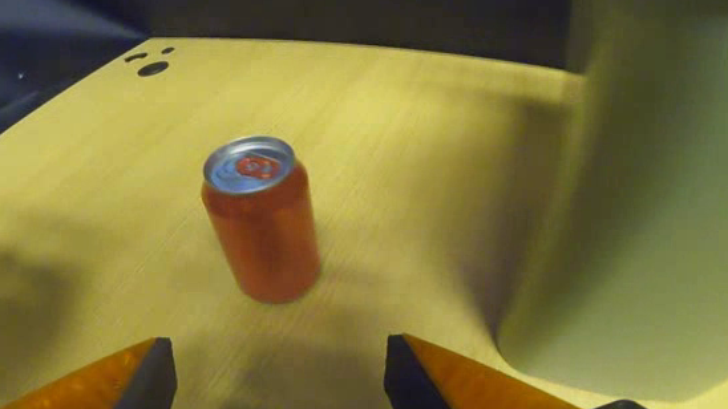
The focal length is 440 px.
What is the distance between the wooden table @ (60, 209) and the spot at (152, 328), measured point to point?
Approximately 20.8 centimeters.
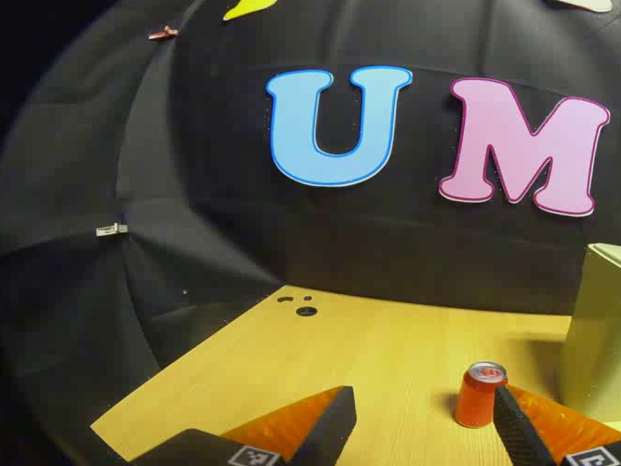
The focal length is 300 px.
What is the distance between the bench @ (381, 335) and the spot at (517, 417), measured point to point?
Approximately 53.1 centimeters.
